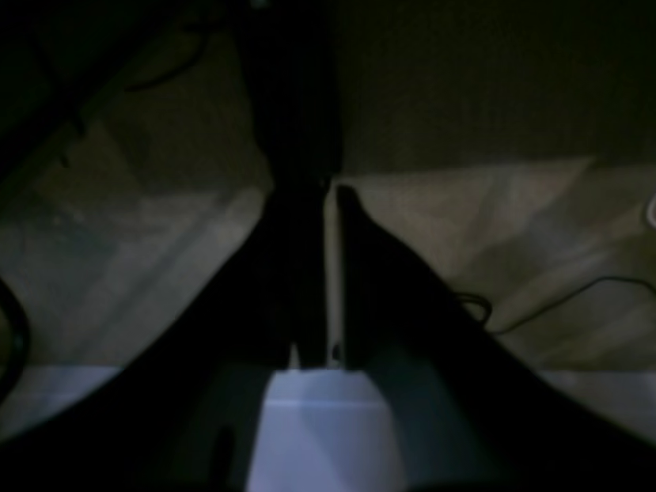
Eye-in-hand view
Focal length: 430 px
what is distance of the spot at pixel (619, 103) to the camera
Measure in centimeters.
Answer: 59.2
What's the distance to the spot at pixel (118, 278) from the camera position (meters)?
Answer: 0.988
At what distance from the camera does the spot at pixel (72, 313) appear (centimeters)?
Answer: 110.9
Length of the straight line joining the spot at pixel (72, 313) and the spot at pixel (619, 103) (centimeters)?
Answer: 123.2
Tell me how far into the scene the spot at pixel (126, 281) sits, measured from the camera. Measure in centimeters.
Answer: 99.6
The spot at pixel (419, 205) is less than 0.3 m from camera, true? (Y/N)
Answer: N.
